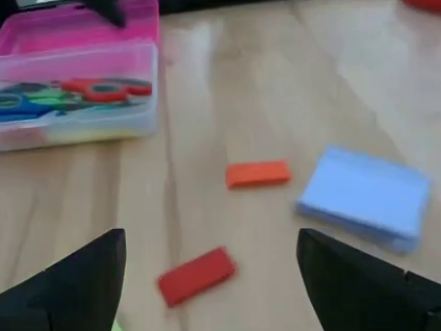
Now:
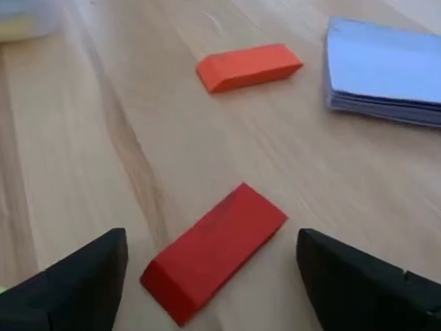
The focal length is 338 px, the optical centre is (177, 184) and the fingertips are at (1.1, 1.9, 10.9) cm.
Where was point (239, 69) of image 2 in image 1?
[247, 175]
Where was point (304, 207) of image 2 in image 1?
[254, 268]
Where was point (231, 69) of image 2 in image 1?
[243, 175]
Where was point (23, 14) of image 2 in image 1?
[134, 126]
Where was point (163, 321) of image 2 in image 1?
[161, 303]
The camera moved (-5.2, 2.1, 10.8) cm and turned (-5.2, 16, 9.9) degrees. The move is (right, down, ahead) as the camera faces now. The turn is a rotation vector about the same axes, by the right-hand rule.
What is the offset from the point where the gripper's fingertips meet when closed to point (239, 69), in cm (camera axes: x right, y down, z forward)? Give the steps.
Match in image 1: (247, 175)
Lens distortion: small
Without the rotation = (247, 175) rotated by (5.2, -16, -9.9) degrees = (147, 141)
Parallax in x = 147 − 239 = -92 px
Pixels from centre = 147 − 177 = -30 px
Depth = (focal length × move right − pixels from centre × move ahead) ÷ parallax = (338 × (-5.2) − (-30) × 10.8) ÷ (-92) = (-1757.6 − (-324)) ÷ (-92) = -1433.6 ÷ (-92) = 15.6 cm
Right of the camera = (x − centre x) × depth ÷ focal length = (239 − 177) × 15.6 ÷ 338 = 2.9 cm
Down from the camera = (y − centre y) × depth ÷ focal length = (69 − 184) × 15.6 ÷ 338 = -5.3 cm
Offset = (right, down, depth) − fingertips = (2.9, -5.3, 15.6) − (1.1, 1.9, 10.9) = (1.8, -7.2, 4.7) cm
Is that point where the fingertips would close? no
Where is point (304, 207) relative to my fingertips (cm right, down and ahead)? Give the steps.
Match in image 1: (254, 268)
Lens distortion: small
Without the rotation = (254, 268) rotated by (5.2, -16, -9.9) degrees = (168, 228)
Parallax in x = 168 − 304 = -136 px
Pixels from centre = 168 − 177 = -9 px
Depth = (focal length × move right − pixels from centre × move ahead) ÷ parallax = (338 × (-5.2) − (-9) × 10.8) ÷ (-136) = (-1757.6 − (-97.2)) ÷ (-136) = -1660.4 ÷ (-136) = 12.2 cm
Right of the camera = (x − centre x) × depth ÷ focal length = (304 − 177) × 12.2 ÷ 338 = 4.6 cm
Down from the camera = (y − centre y) × depth ÷ focal length = (207 − 184) × 12.2 ÷ 338 = 0.8 cm
Offset = (right, down, depth) − fingertips = (4.6, 0.8, 12.2) − (1.1, 1.9, 10.9) = (3.5, -1.1, 1.3) cm
Is that point where the fingertips would close? no
